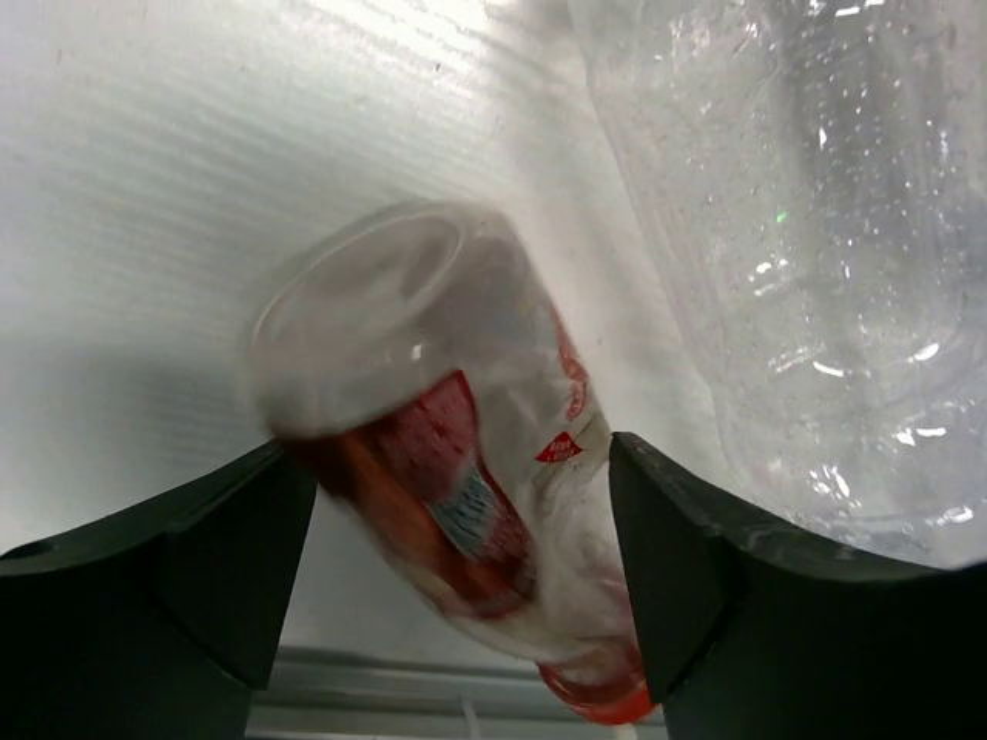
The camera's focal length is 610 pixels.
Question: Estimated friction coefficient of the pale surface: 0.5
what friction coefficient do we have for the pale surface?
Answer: The friction coefficient is given as 0.5.

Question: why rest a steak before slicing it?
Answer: Resting helps the meat hold on to its juices when it's cut.

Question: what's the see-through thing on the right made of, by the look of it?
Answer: It looks like clear plastic.

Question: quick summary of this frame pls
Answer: A clear bottle with a red label and red cap sits between two dark gripper fingers over a pale surface, with another clear container on the right.

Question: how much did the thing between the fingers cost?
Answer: Can't tell from a photo.

